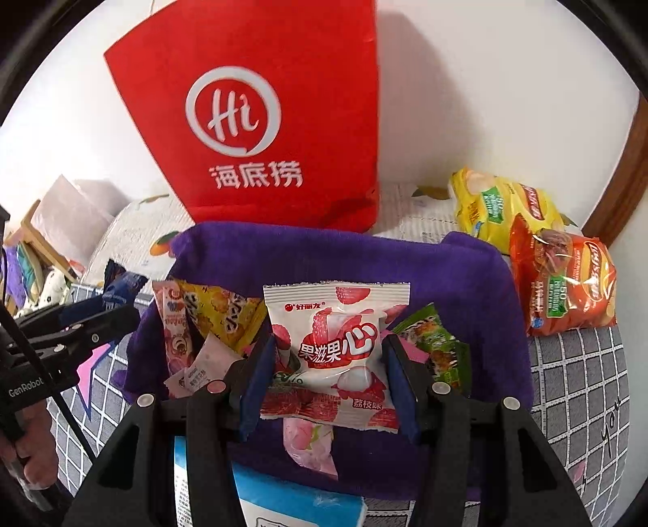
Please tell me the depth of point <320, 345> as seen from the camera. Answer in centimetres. about 10.8 centimeters
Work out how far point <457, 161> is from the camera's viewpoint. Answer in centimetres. about 28.1 centimeters
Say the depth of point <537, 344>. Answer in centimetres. about 17.6 centimeters
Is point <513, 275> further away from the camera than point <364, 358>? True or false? true
